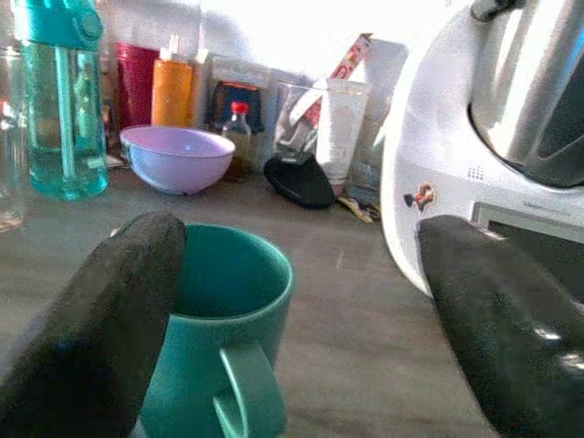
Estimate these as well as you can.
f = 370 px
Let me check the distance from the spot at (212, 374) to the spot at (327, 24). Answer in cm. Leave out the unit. 52.8
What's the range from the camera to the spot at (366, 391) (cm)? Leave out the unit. 22.2
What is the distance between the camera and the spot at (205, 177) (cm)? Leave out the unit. 43.4
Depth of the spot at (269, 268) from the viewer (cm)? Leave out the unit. 19.0
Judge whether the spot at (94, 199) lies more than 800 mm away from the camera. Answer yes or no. No
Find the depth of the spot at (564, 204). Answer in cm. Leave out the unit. 31.8
